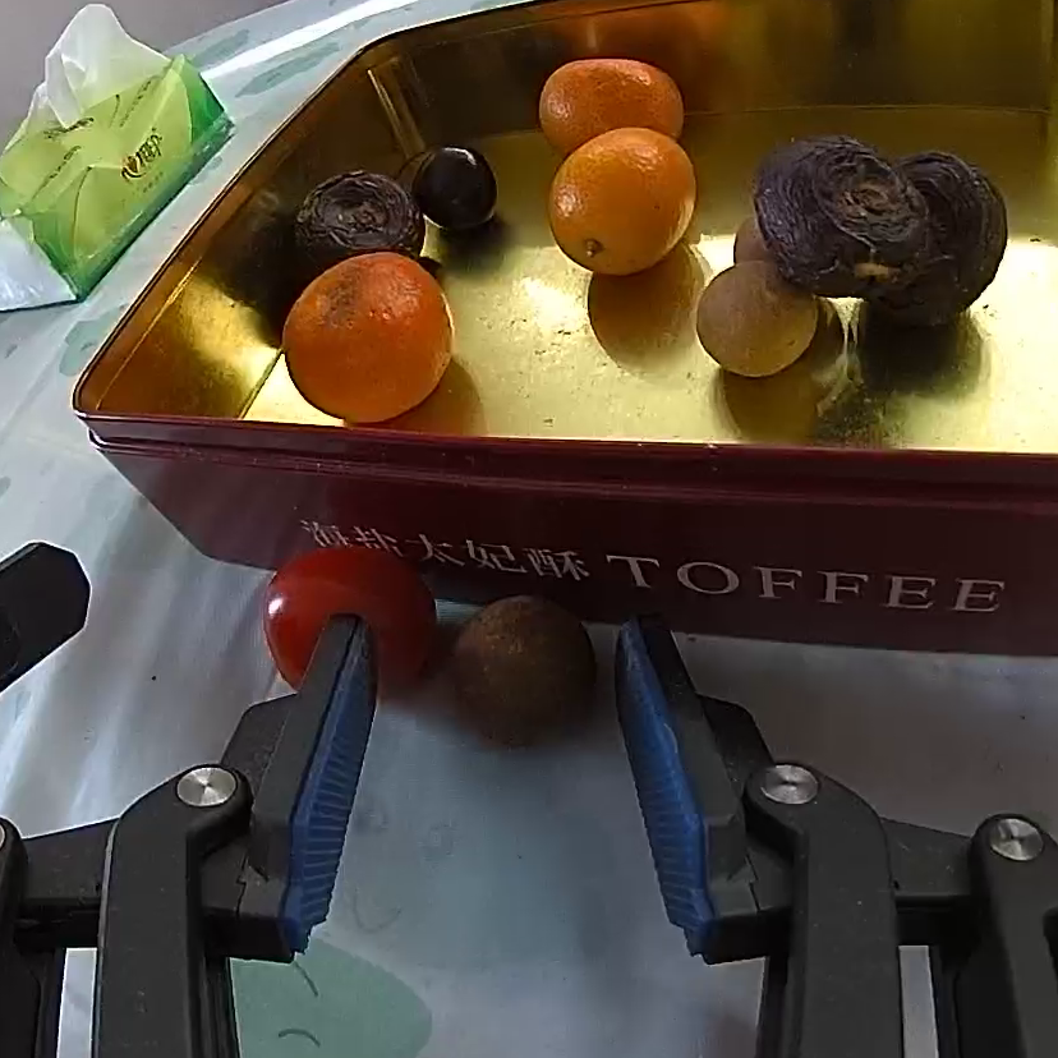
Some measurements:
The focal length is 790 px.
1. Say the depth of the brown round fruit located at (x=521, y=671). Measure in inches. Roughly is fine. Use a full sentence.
The range from the camera to the brown round fruit located at (x=521, y=671) is 5 in.
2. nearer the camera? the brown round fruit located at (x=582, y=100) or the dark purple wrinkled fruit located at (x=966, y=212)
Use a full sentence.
Between the brown round fruit located at (x=582, y=100) and the dark purple wrinkled fruit located at (x=966, y=212), the lens is nearest to the dark purple wrinkled fruit.
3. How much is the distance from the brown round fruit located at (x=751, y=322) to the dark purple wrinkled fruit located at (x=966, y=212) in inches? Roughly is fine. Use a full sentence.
The direct distance between the brown round fruit located at (x=751, y=322) and the dark purple wrinkled fruit located at (x=966, y=212) works out to 2 in.
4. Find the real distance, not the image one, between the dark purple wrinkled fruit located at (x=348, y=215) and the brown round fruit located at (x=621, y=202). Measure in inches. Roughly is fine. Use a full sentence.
The 3D distance between the dark purple wrinkled fruit located at (x=348, y=215) and the brown round fruit located at (x=621, y=202) comes to 3 in.
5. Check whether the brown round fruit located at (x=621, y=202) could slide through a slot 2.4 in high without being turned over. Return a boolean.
true
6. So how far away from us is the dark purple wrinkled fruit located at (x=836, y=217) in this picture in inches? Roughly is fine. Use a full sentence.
The distance from the camera to the dark purple wrinkled fruit located at (x=836, y=217) is 5 in.
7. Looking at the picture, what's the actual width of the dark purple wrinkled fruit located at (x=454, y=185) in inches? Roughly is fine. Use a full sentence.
A gripper closing on the dark purple wrinkled fruit located at (x=454, y=185) needs an opening of about 1 in.
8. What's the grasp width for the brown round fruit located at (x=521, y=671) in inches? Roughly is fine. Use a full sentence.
The true width of the brown round fruit located at (x=521, y=671) is 1 in.
